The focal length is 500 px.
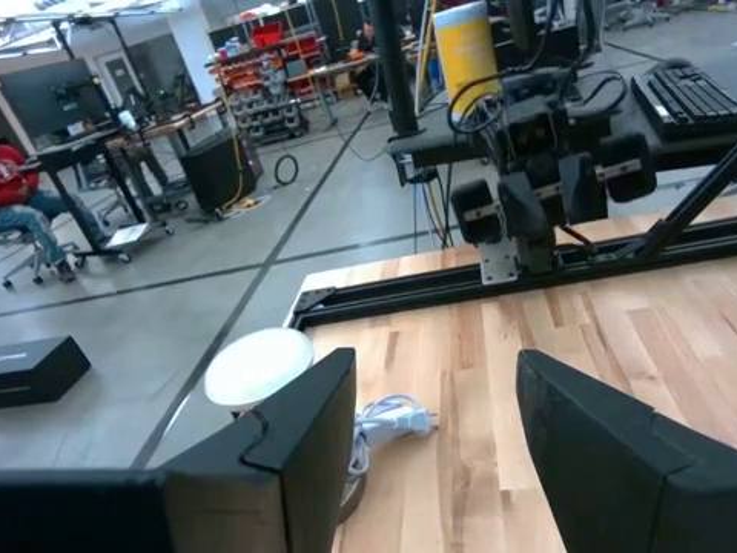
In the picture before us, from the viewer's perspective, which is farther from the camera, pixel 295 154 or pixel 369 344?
pixel 295 154

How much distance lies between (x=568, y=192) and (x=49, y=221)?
454.1 cm

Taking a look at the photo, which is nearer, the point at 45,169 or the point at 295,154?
the point at 45,169

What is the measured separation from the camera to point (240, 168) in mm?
4578

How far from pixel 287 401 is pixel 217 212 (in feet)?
14.856

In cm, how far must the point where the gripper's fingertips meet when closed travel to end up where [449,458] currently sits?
41.1

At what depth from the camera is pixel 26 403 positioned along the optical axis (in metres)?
2.590

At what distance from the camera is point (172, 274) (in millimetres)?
3575

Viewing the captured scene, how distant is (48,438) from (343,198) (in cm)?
248.8

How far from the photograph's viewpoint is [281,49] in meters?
5.190

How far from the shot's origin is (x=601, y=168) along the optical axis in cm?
46.2

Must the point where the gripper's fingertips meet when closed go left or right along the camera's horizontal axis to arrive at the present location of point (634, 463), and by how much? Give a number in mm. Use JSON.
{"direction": "right", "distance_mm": 19}

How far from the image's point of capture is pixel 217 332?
8.772 ft

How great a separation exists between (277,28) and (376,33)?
480.9 cm

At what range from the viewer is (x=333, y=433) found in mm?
83

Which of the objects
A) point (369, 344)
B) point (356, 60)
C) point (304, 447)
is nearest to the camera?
point (304, 447)

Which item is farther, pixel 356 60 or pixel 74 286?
pixel 356 60

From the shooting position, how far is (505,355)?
1.935 feet

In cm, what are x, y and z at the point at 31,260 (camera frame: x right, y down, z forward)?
(-296.6, -14.2, 448.7)

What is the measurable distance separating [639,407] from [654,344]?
54.0cm

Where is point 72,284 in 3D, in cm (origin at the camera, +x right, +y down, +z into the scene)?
(-227.1, 6.5, 391.0)

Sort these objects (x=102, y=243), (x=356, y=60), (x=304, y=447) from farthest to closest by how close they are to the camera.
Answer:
1. (x=356, y=60)
2. (x=102, y=243)
3. (x=304, y=447)

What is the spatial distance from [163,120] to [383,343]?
4.590 meters

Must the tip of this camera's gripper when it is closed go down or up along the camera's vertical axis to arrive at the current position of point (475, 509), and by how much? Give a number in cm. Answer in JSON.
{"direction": "down", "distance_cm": 18.3}

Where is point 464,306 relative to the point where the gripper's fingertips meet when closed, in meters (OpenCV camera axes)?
(0.122, 0.022, 0.594)

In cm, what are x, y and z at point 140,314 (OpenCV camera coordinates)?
(-141.1, 23.4, 314.0)

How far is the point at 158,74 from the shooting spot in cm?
519.3
